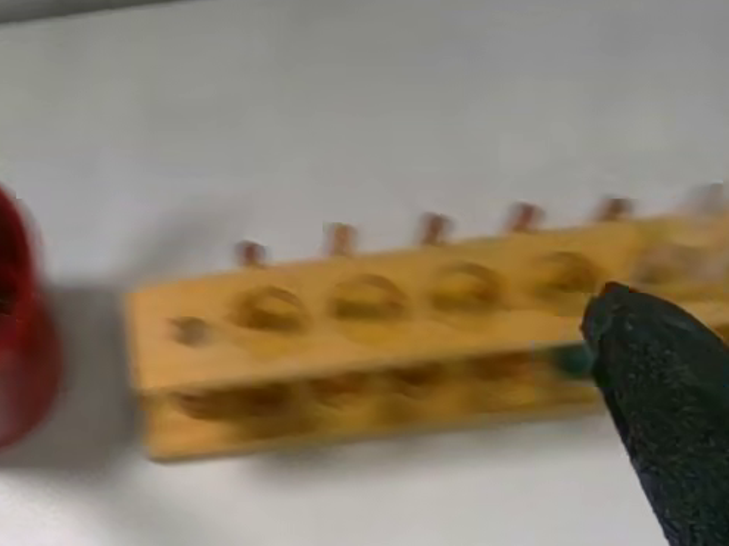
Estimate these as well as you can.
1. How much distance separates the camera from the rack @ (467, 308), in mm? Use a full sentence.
The camera sees the rack @ (467, 308) at a depth of 299 mm.
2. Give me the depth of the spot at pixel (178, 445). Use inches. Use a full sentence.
The distance between the lens and the spot at pixel (178, 445) is 13.4 in.
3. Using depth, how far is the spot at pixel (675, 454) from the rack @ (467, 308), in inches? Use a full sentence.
The real-world distance between the spot at pixel (675, 454) and the rack @ (467, 308) is approximately 7.4 in.
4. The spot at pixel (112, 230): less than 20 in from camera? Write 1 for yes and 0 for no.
1
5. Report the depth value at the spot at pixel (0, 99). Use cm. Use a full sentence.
In camera coordinates, the spot at pixel (0, 99) has a depth of 41.3 cm.
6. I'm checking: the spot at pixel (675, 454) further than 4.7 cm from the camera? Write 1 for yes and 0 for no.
1
